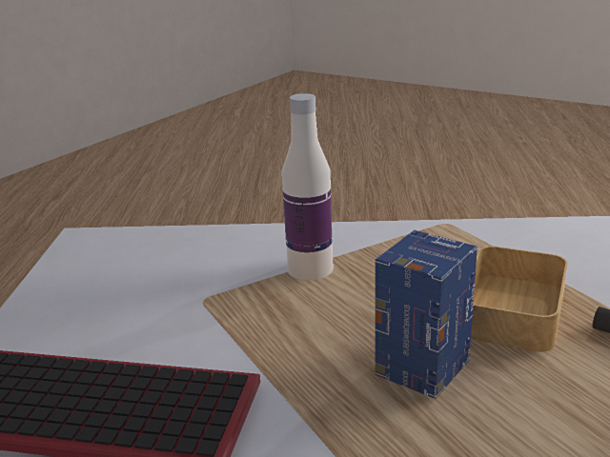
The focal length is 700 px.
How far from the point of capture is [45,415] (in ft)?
2.162

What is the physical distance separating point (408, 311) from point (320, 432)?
0.138m

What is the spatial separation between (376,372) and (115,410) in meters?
0.257

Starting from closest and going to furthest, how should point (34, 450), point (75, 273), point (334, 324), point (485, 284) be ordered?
point (34, 450) → point (334, 324) → point (485, 284) → point (75, 273)

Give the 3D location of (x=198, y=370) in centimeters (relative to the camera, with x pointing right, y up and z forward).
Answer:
(-10.7, -14.4, 71.1)

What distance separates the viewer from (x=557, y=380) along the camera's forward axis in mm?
700

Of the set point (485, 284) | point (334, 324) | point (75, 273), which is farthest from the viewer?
point (75, 273)

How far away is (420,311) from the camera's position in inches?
25.65

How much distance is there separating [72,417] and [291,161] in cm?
37.7

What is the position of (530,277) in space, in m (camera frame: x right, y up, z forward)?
(0.277, -0.060, 0.867)

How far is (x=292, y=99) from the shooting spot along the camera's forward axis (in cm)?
82.1

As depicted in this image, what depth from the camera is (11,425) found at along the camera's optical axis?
649 mm

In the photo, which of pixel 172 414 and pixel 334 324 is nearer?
pixel 172 414

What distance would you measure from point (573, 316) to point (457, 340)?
0.191 metres

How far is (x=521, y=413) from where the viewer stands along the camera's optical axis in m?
0.658

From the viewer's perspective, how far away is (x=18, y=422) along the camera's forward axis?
65.2 centimetres

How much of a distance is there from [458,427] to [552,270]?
29.2 cm

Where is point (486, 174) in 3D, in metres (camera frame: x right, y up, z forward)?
(0.734, 0.218, 2.848)

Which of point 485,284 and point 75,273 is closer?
point 485,284

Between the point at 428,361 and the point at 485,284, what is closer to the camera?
the point at 428,361

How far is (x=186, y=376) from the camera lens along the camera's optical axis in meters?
0.704

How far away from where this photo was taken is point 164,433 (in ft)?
2.070

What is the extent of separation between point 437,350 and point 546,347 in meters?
0.156
